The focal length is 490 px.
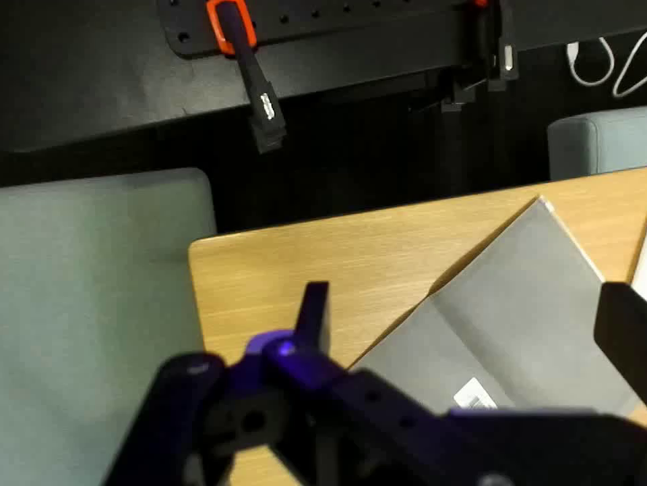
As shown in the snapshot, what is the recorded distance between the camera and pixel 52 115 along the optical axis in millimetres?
474

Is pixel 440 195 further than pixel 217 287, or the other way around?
pixel 440 195

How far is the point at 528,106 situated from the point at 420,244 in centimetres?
94.6

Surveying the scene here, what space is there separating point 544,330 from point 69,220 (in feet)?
2.072

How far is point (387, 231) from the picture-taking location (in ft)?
1.676

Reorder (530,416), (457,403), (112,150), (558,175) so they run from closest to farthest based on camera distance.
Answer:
(530,416)
(457,403)
(558,175)
(112,150)

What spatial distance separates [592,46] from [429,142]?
521mm

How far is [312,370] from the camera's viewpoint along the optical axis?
0.107 m

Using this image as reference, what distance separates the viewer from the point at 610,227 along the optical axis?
0.541 metres

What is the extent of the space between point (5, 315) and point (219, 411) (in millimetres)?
728

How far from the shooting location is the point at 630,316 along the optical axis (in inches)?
5.14

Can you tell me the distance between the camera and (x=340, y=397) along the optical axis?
3.56 inches

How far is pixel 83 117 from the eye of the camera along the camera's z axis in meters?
0.477

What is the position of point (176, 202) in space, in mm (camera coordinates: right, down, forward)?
(-212, -58, 740)

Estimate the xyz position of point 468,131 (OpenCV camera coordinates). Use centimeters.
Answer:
(37.8, -28.9, 125.9)

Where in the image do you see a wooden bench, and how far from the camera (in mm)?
(338,249), 506 mm

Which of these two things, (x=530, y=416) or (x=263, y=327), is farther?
(x=263, y=327)

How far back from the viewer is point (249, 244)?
1.628 ft
